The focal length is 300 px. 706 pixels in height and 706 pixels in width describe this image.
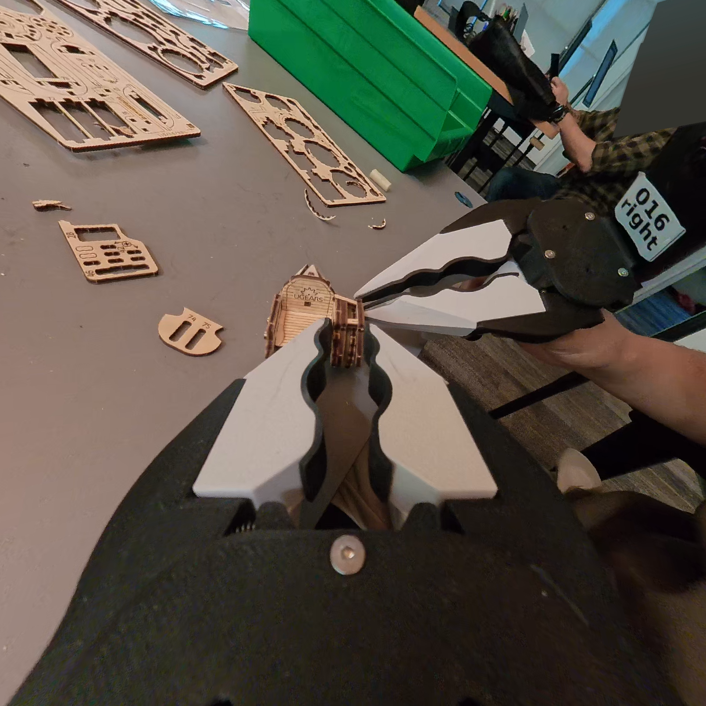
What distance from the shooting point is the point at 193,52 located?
28.3cm

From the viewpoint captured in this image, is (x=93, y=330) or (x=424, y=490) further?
(x=93, y=330)

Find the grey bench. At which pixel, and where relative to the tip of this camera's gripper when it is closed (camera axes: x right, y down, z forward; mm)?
[114, 420], offset (-90, 40, -41)

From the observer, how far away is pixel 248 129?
26.3 centimetres

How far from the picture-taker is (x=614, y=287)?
0.164m

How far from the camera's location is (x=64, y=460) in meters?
0.100

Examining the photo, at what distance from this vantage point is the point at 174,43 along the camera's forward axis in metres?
0.276

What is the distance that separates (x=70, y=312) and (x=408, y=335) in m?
0.186

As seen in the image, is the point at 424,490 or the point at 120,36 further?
the point at 120,36

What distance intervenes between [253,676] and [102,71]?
0.330 m

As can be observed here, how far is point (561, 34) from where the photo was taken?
4.600 metres

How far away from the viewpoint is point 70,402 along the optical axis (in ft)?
0.356

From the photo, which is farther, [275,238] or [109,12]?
[109,12]

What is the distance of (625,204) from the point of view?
0.165 metres

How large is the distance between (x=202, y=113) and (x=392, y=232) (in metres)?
0.186

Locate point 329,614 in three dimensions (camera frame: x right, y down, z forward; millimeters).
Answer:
(-3, 39, 44)

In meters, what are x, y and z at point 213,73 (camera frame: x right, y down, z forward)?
(-0.131, -0.262, 0.278)

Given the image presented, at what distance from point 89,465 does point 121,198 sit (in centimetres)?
14.4
